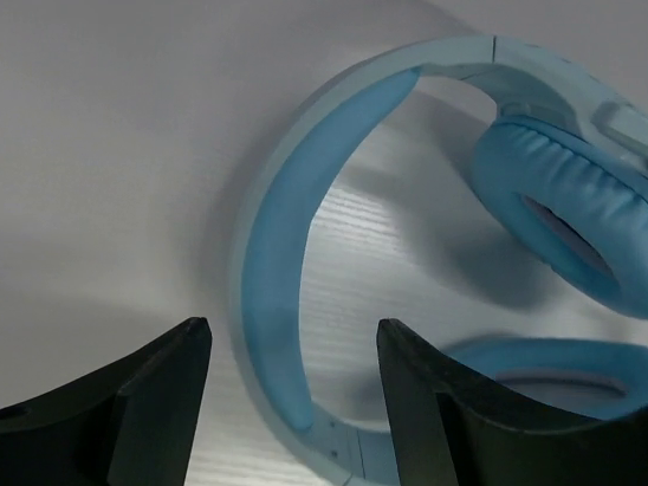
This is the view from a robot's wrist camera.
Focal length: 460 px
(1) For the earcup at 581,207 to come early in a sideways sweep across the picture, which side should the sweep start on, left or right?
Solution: right
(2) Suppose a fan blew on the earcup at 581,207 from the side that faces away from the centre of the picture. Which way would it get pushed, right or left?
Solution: left
